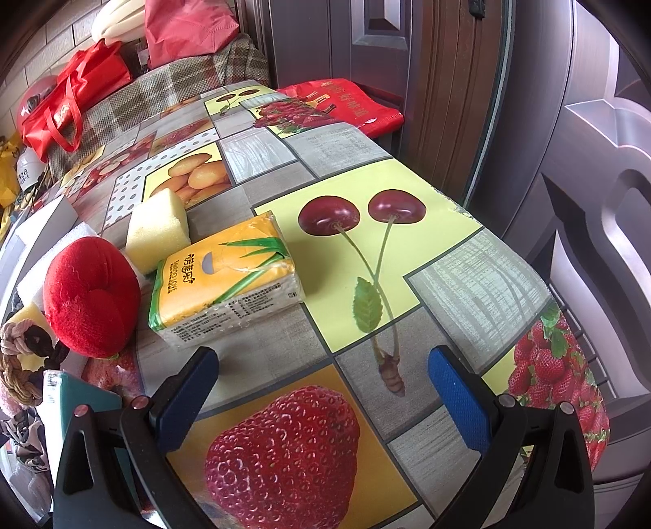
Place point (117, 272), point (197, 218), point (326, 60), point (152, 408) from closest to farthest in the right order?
point (152, 408) < point (117, 272) < point (197, 218) < point (326, 60)

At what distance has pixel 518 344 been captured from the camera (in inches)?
3.85

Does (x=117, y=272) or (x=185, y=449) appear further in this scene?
(x=117, y=272)

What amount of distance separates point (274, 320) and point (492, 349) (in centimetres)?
11.2

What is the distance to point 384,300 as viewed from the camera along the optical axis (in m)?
0.124

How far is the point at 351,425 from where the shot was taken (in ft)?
0.304

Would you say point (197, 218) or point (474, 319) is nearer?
point (474, 319)

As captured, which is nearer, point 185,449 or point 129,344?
point 185,449

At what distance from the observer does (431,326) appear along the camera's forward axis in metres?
0.113

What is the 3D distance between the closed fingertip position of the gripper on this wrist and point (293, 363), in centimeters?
2.5

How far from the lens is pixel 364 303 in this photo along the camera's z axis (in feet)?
0.405

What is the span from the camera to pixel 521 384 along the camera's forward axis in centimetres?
8.7

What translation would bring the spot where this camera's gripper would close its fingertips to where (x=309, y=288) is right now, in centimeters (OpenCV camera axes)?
(-0.8, -3.0, 0.2)

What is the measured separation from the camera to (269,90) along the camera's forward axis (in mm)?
365

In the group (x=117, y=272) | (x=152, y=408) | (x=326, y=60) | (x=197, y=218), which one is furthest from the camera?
(x=326, y=60)

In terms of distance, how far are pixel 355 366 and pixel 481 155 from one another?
0.289 m

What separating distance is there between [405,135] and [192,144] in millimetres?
441

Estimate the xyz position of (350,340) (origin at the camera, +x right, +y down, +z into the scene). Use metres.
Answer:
(0.013, 0.030, 0.113)

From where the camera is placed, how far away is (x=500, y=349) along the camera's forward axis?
0.327 feet

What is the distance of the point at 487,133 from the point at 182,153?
0.365m

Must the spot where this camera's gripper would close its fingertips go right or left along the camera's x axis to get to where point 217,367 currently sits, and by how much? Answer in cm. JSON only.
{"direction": "left", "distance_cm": 5.0}

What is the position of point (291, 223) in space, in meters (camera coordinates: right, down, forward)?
(-0.020, -0.034, 0.160)

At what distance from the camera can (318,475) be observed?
0.081 metres

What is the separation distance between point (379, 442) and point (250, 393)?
61mm

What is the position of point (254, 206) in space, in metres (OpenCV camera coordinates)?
(-0.050, -0.050, 0.174)

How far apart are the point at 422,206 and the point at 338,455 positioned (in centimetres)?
15.5

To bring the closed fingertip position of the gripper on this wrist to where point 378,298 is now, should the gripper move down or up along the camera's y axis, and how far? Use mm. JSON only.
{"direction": "up", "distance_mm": 25}
